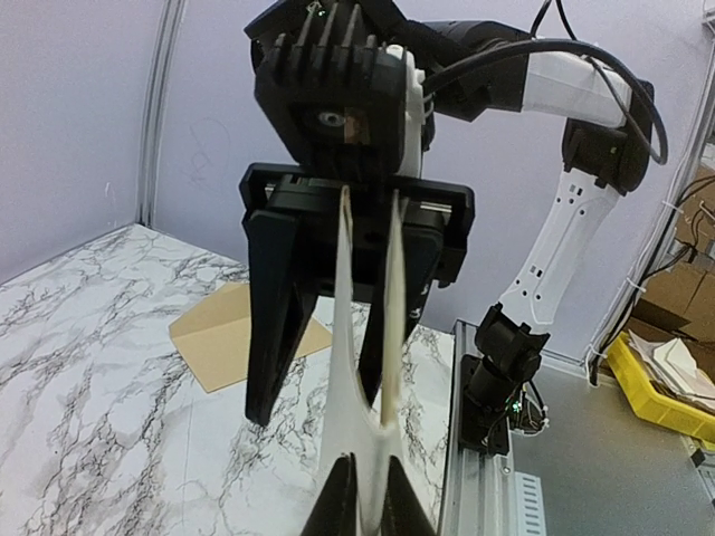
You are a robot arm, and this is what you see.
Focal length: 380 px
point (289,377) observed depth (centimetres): 46.0
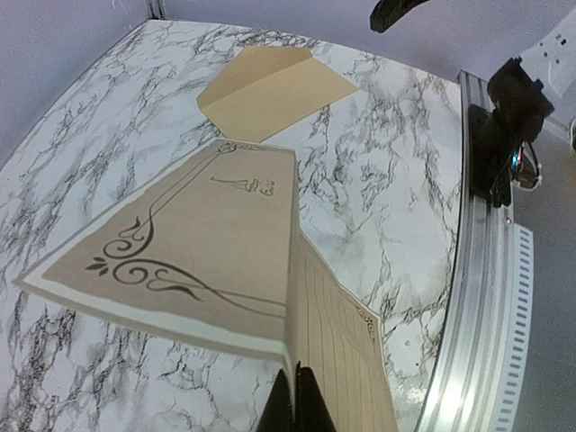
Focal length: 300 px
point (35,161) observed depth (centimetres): 36.4
